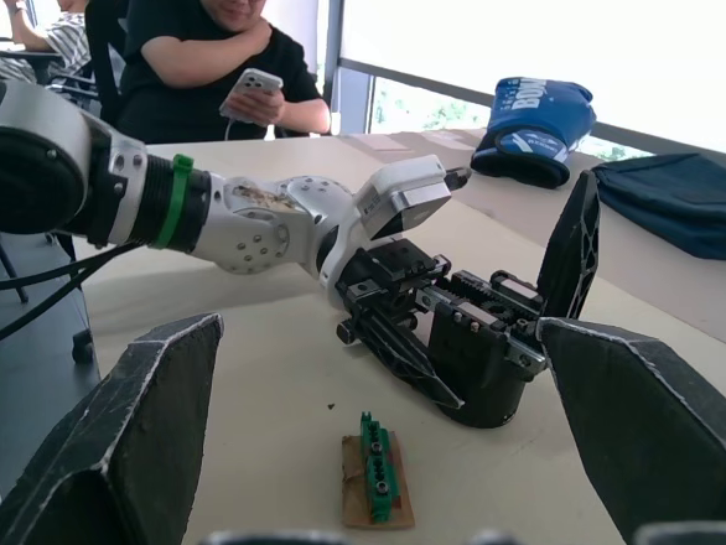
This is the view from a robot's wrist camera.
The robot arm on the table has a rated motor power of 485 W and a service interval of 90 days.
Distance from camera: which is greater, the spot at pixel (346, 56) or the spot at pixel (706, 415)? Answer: the spot at pixel (346, 56)
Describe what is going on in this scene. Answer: A white and black robot arm with a black gripper reaches across a pale table, with a small green part on a brown base in front of it. Dark gripper fingers frame the view on both sides. Behind the table, someone in a black top looks at a handheld device, and blue items lie near the window.
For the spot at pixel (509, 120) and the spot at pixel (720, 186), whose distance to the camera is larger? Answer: the spot at pixel (509, 120)
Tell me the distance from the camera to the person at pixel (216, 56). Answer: approx. 110.0 cm
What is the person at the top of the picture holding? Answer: A smartphone
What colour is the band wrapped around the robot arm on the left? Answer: The band is green.
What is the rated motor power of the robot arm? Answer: 485 W
